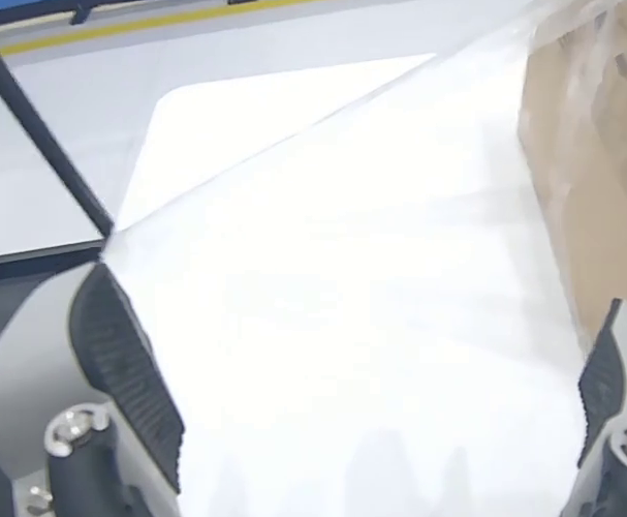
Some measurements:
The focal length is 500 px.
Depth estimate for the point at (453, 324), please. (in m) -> Close to 0.292m.
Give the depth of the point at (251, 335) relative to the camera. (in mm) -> Depth: 312mm.
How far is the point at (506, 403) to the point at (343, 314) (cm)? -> Around 11.0cm.
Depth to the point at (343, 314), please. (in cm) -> The depth is 31.1cm.
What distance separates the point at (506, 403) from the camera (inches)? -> 10.0in.
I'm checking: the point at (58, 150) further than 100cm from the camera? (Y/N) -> N
